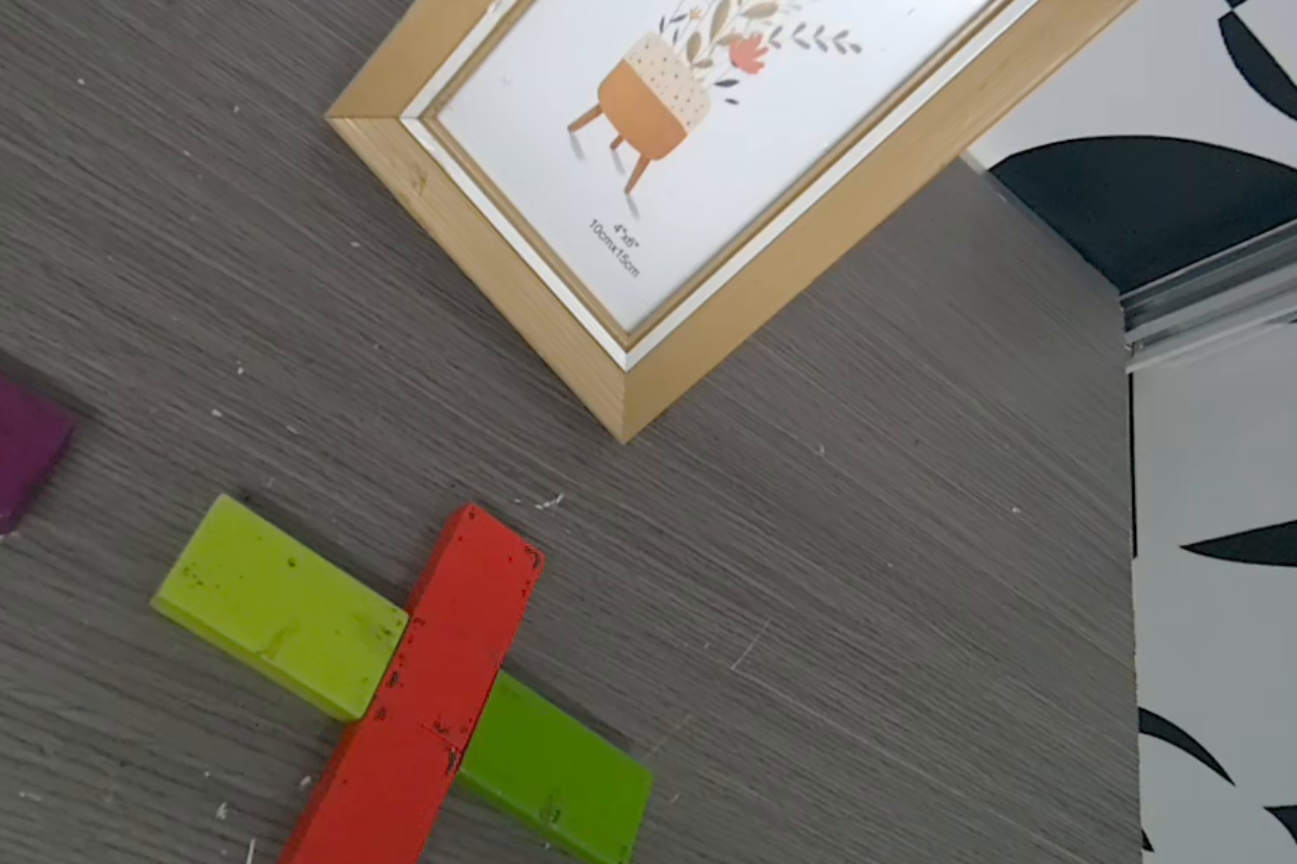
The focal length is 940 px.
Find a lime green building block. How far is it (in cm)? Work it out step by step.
Pixel: (248, 590)
Endpoints: (185, 548), (383, 669)
Size in pixels = sqrt((383 - 185)^2 + (669 - 548)^2) = 232 px
True size: about 5.8 cm
Depth = focal length * true size / size in pixels = 940 * 5.8 / 232 = 23.5 cm
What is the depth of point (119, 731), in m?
0.226
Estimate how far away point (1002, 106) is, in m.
0.265
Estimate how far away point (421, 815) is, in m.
0.242
